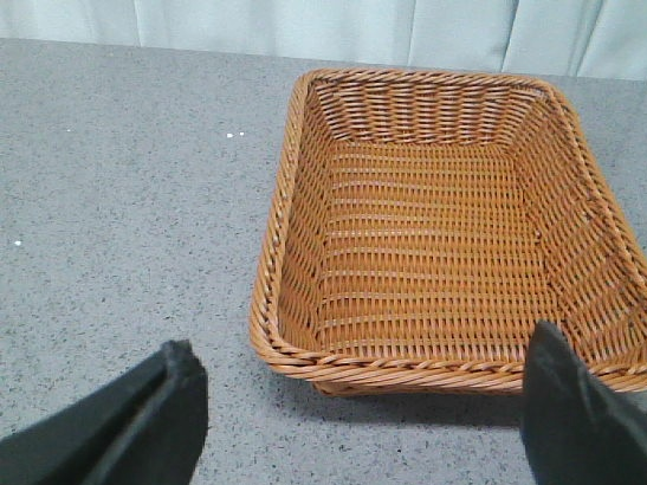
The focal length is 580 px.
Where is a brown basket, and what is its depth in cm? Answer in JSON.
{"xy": [447, 218], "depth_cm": 47.2}
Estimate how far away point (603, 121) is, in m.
0.63
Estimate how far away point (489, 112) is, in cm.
54.6
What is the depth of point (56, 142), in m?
0.53
